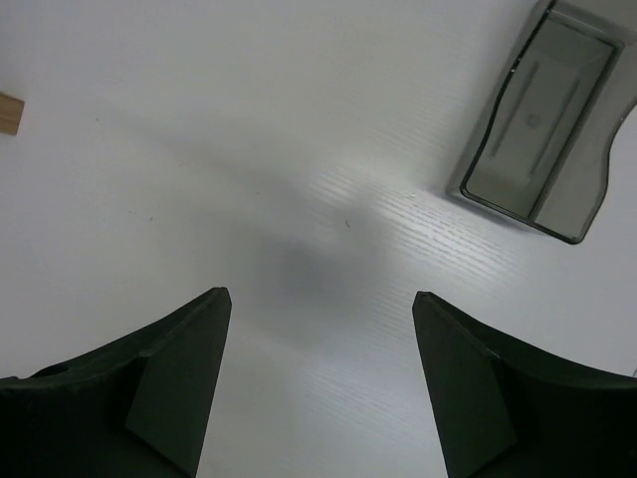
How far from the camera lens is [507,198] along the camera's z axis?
294mm

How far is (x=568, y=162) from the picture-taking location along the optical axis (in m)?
0.282

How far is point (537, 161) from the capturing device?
29.0cm

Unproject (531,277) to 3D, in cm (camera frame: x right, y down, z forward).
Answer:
(15.8, 2.6, 29.8)

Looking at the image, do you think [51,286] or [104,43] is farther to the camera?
[51,286]

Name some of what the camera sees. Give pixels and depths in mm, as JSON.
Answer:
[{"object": "dark grey translucent plastic box", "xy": [542, 119], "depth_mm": 287}]

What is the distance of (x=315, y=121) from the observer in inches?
11.86

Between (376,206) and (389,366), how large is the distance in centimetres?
12.8

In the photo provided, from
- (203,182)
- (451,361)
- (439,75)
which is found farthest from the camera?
(203,182)

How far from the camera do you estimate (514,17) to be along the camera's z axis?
28.3cm

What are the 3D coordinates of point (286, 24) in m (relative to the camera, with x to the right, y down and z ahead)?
(-0.030, -0.168, 0.297)

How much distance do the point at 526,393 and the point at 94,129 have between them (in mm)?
355

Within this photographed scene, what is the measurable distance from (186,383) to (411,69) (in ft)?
0.894

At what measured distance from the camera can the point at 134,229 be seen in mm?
320

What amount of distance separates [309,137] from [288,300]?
12.9 centimetres

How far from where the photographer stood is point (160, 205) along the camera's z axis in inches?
12.48

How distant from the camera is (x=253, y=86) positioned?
0.303 m

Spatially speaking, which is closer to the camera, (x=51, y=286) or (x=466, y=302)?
(x=466, y=302)
